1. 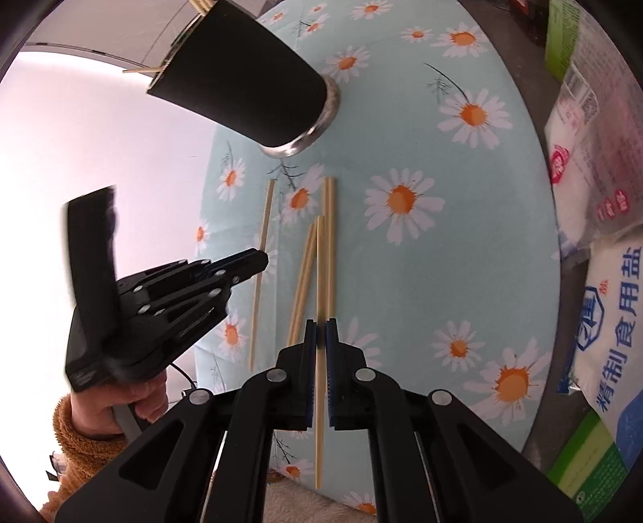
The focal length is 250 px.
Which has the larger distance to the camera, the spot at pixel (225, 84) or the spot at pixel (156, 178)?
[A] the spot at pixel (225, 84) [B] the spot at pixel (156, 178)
B
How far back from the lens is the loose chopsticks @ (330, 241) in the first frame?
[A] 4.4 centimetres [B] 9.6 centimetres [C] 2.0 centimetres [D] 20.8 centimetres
D
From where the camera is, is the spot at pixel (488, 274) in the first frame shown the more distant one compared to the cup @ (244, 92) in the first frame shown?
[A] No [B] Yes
A
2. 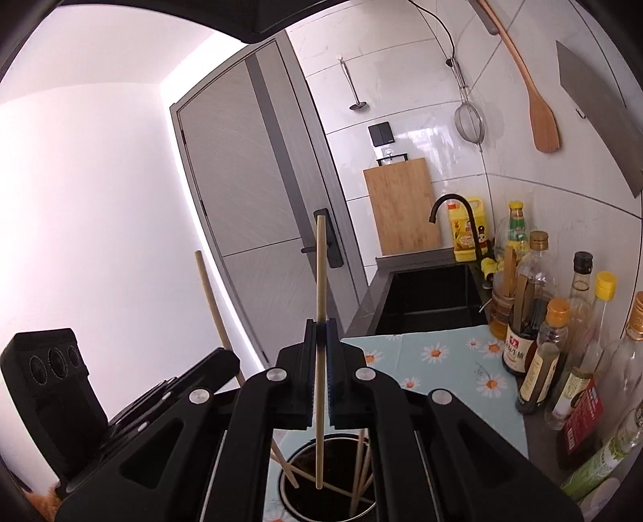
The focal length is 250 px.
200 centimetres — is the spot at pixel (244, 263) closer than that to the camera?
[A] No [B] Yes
B
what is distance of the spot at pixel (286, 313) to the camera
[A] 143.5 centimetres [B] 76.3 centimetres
A
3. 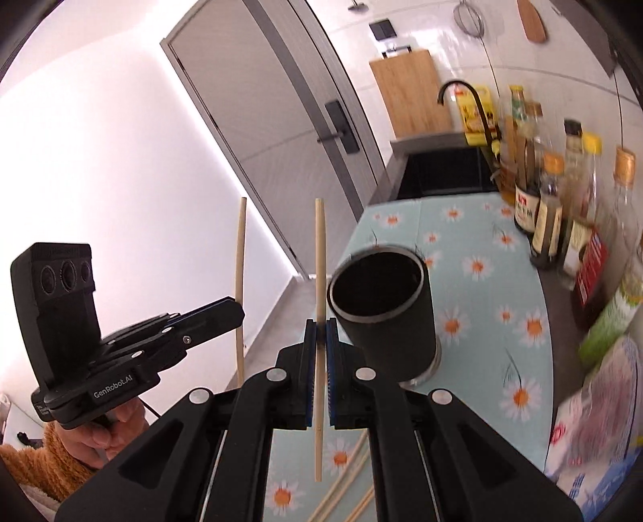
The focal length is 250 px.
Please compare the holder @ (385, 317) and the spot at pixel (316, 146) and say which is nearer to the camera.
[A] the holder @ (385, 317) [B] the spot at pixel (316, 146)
A
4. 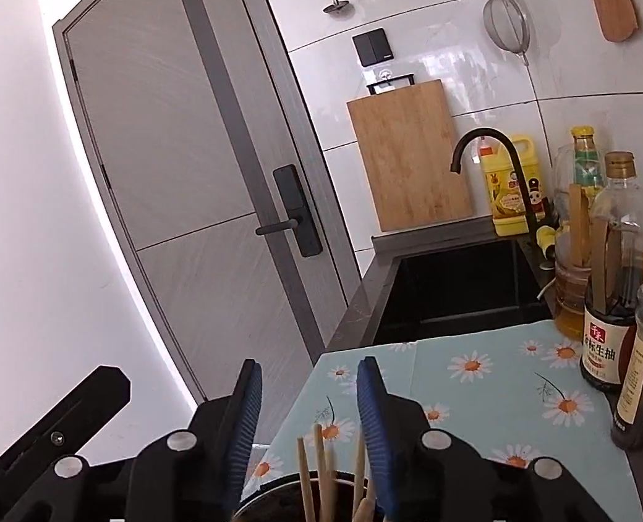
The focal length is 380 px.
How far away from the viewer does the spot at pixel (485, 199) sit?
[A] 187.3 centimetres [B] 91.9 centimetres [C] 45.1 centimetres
B
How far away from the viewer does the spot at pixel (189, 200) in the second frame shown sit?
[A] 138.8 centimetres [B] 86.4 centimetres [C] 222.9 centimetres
A
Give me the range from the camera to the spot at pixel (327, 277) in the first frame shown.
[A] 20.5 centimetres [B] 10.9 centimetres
A
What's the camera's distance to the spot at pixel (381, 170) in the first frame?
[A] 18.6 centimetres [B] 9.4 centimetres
A
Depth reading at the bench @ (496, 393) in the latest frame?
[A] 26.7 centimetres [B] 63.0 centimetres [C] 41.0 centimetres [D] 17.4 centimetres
C
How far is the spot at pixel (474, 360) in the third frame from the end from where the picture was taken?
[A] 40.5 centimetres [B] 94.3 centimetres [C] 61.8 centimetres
A
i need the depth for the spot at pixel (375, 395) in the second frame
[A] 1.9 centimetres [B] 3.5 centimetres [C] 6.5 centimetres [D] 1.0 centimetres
C
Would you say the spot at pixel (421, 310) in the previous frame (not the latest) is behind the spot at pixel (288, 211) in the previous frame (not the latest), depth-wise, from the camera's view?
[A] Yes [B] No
B
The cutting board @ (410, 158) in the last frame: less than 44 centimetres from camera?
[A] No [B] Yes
A
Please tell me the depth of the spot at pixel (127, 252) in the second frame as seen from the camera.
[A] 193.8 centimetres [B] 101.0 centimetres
B
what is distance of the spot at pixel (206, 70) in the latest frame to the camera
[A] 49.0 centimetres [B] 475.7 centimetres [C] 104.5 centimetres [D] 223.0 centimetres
C
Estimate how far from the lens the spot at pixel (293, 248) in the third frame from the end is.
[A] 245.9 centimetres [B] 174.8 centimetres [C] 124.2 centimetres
C
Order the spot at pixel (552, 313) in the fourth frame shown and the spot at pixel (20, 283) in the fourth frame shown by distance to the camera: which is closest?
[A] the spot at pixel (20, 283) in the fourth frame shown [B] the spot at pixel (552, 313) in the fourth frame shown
B
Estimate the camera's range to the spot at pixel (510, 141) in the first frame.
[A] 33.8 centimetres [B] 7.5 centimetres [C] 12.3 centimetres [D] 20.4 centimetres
C
